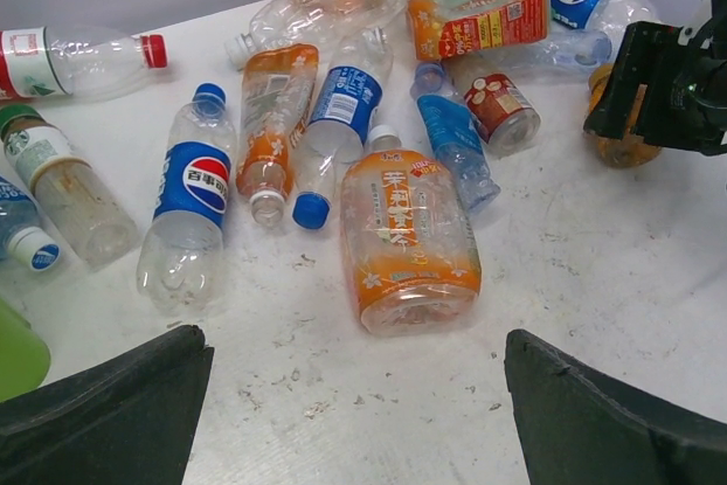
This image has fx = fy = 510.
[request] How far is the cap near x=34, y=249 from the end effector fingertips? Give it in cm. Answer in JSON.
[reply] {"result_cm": 36.2}
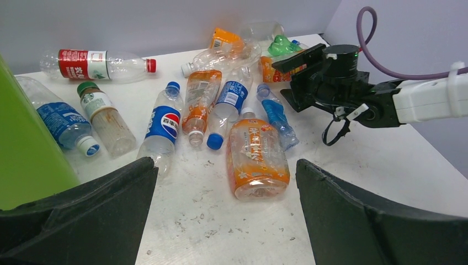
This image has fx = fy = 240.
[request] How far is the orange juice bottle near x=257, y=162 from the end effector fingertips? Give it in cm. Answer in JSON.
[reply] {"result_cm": 28.0}
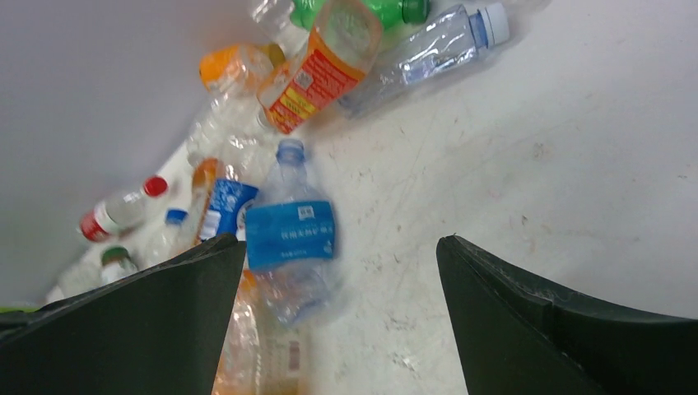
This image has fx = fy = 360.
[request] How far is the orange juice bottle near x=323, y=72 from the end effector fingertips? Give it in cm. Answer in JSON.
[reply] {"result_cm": 20.5}
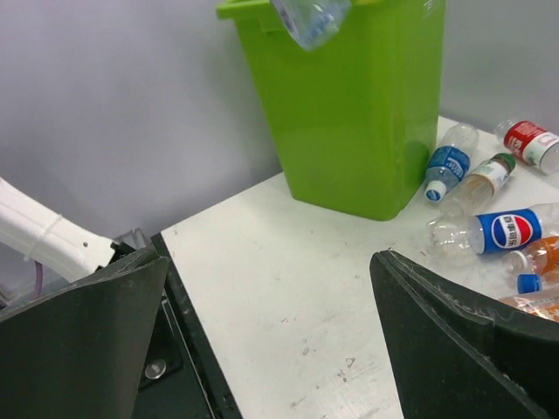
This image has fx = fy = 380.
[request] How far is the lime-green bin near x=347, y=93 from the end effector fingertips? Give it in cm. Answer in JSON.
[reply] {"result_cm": 44.2}
